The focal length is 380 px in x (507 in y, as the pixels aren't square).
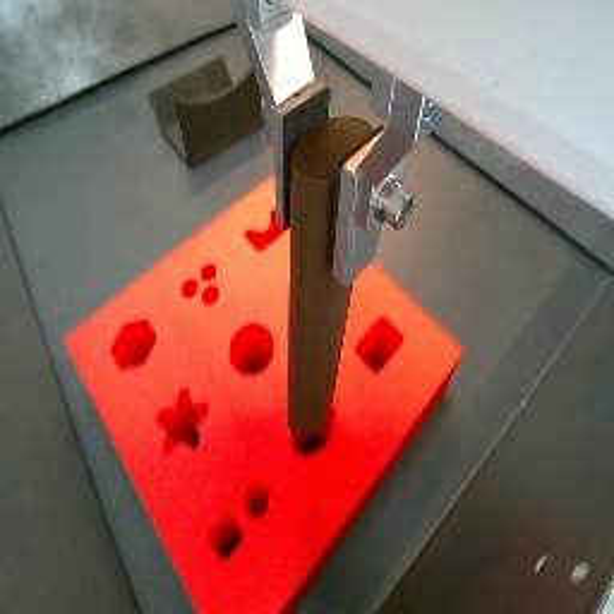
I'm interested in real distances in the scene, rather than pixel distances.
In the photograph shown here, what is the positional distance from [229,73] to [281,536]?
0.494m

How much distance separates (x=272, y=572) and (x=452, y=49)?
225 mm

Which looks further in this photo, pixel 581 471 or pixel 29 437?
pixel 29 437

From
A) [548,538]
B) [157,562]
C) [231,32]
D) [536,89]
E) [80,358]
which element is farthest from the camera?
[231,32]

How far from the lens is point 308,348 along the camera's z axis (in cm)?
18.1

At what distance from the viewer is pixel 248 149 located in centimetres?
50.2

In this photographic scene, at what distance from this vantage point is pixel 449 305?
1.238 feet

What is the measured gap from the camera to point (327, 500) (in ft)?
0.803

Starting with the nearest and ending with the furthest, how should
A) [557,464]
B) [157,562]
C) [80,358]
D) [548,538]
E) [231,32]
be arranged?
1. [548,538]
2. [557,464]
3. [157,562]
4. [80,358]
5. [231,32]

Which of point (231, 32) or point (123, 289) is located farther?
point (231, 32)

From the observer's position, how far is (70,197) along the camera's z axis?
463 mm

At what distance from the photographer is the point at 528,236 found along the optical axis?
0.421 m

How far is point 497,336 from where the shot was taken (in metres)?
0.359

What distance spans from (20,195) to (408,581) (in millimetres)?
534

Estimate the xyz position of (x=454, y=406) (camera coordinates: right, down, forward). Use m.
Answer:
(0.135, 0.064, 0.327)

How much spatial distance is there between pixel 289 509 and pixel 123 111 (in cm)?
50.8

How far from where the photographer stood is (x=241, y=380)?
0.286m

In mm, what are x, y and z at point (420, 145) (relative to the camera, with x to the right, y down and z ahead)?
(161, -165, 498)

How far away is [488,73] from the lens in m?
0.066

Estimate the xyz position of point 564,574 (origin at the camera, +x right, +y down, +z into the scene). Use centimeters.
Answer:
(11.2, 8.4, 15.7)

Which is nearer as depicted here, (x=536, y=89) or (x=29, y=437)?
(x=536, y=89)

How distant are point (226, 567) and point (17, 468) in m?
0.163

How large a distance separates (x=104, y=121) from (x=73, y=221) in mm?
160
